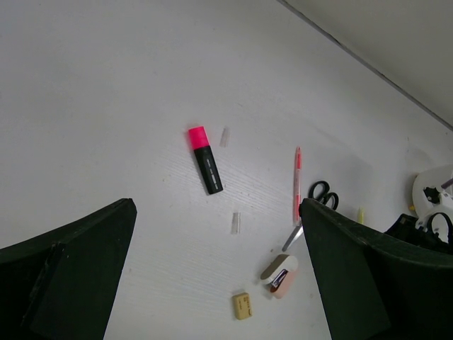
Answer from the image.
* **lateral correction for the scissors at (324, 196):** right
* **lateral correction for the red pen at (298, 162):** right
* **lateral correction for the small tan eraser at (241, 300):** right
* **remaining stroke from the fingertips to the small tan eraser at (241, 300) (cm):** 2.8
* **depth to the red pen at (298, 162) (cm):** 50.7
